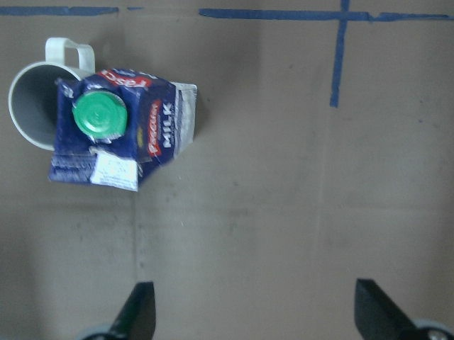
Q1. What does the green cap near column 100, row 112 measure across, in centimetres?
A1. Roughly 3.1 cm.

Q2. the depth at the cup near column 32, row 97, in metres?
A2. Roughly 0.336 m.

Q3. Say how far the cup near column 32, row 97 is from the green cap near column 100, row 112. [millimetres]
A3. Roughly 192 mm.

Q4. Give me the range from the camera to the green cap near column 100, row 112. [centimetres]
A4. Roughly 19.6 cm.

